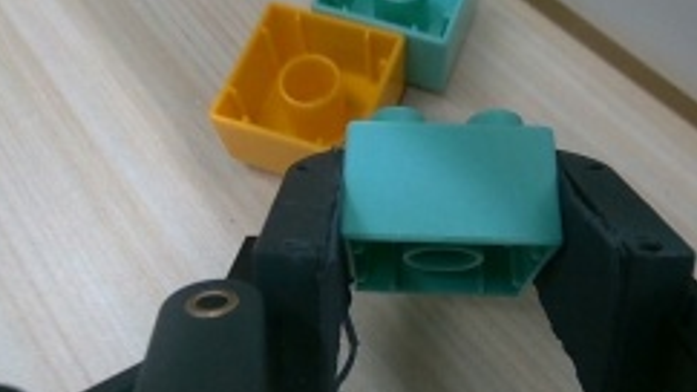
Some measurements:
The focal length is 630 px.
**Question:** Give your best guess for how wide the teal block at pixel 450,185 is. A rough figure will do.
**Answer:** 3 cm

**Question:** What's the camera depth reading for the teal block at pixel 450,185? A rough figure will do.
**Answer:** 9 cm

